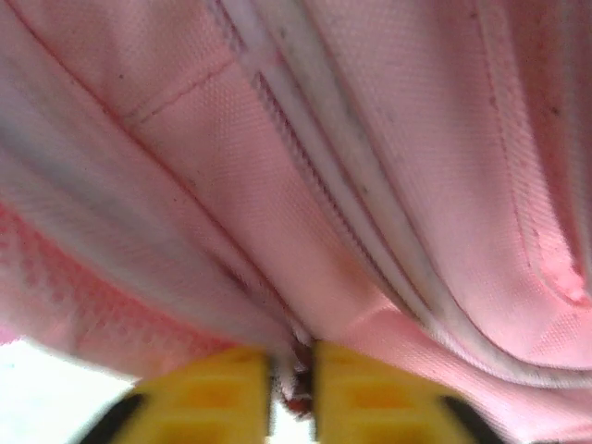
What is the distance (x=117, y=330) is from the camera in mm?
91

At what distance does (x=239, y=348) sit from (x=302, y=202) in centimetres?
3.9

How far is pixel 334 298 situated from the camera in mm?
104

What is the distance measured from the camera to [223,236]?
0.325 feet

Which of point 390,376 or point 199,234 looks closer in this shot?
point 390,376

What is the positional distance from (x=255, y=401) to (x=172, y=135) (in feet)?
0.217

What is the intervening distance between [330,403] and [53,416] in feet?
0.470

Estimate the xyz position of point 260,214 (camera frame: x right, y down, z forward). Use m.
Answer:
(-0.008, -0.003, 0.097)

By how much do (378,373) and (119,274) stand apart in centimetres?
6.3

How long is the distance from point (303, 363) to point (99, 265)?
0.055 m

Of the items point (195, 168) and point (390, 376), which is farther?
point (195, 168)

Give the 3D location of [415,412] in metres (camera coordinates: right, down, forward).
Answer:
(0.021, 0.031, 0.060)

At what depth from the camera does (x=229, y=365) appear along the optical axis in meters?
0.075

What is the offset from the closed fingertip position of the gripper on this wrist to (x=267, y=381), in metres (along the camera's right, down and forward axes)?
(-0.005, -0.002, -0.018)

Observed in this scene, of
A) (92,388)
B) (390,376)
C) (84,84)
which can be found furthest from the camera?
(92,388)

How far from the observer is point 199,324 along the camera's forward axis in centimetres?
8.9

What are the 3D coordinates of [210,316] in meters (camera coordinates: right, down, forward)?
(-0.019, 0.022, 0.089)

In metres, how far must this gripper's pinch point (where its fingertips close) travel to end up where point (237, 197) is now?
0.044

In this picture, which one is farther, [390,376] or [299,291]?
[299,291]

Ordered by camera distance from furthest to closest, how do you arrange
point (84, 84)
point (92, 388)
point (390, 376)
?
point (92, 388) → point (84, 84) → point (390, 376)

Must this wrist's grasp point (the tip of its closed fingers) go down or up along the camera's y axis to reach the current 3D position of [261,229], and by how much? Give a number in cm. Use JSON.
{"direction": "up", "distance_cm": 3.3}

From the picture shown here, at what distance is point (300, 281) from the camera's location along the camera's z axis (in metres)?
0.102

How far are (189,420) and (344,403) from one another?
0.026 metres

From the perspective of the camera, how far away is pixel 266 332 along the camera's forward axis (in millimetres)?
90

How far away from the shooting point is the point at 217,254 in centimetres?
9.8

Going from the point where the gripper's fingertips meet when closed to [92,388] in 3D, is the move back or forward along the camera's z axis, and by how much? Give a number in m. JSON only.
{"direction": "forward", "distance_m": 0.055}

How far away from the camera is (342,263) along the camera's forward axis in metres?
0.100
